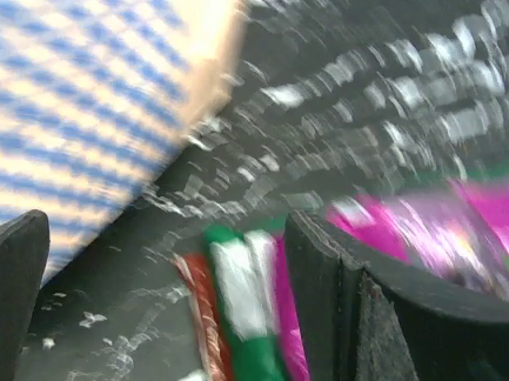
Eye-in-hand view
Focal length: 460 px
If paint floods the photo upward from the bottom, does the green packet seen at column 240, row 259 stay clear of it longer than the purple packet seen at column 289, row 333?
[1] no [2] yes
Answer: [2] yes
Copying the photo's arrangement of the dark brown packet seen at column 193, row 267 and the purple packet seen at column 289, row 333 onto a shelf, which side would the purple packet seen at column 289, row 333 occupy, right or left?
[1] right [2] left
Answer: [1] right
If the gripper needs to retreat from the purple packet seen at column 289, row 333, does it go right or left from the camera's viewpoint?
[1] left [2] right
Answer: [1] left
